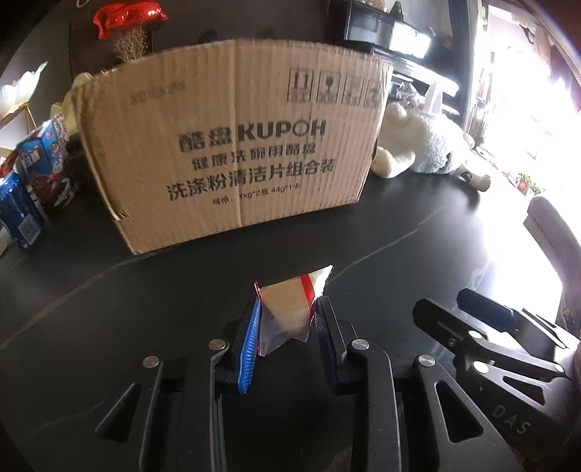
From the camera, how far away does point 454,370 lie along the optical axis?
0.398ft

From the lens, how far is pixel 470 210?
27.0cm

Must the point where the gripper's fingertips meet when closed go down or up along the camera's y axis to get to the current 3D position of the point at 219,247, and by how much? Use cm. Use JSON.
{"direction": "up", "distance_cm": 3.4}

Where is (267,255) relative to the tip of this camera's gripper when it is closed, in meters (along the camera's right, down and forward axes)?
(-0.017, -0.027, 0.053)

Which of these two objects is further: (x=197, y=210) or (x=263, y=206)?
(x=263, y=206)

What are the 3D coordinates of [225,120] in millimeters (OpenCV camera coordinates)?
(-38, -78, 118)

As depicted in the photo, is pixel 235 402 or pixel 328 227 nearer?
pixel 235 402

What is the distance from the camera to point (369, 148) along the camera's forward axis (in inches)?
7.00

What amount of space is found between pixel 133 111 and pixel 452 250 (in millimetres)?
313

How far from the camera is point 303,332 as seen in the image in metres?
0.12

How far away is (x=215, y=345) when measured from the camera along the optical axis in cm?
7.6

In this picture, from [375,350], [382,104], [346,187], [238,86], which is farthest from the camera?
[346,187]

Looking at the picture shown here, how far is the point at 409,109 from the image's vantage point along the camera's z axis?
284mm

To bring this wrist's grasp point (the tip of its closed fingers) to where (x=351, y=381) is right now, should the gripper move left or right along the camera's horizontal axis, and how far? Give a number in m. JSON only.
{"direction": "right", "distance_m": 0.021}

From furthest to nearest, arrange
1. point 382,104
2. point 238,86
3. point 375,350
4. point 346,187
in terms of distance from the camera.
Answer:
point 346,187, point 382,104, point 238,86, point 375,350

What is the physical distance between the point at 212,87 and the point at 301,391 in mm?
189

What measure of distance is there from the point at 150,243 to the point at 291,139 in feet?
0.46

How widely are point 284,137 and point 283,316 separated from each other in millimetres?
117

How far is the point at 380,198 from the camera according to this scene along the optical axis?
0.25m

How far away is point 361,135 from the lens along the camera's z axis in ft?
0.54

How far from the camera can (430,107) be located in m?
0.28

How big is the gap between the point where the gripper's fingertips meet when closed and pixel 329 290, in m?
0.05

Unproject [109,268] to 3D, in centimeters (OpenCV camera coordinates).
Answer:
(-16.5, 2.0, 15.8)

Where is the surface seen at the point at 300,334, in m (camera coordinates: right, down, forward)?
(0.007, 0.049, 0.118)

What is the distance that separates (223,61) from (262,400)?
7.86 inches

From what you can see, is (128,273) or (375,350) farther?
(128,273)

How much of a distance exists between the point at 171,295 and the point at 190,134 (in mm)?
116
